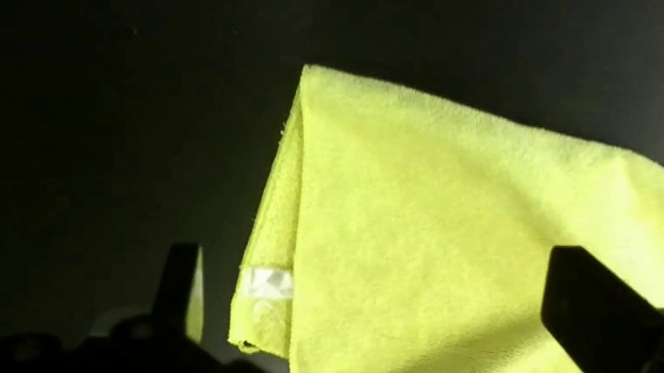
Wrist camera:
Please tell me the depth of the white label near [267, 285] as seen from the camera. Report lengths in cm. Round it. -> 36
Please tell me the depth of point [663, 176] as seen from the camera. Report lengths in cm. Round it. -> 33
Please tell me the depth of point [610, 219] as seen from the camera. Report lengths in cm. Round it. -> 33
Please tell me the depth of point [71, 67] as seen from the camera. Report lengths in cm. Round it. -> 36
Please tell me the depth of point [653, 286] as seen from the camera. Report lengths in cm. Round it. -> 34
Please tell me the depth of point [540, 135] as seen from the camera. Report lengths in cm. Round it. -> 33
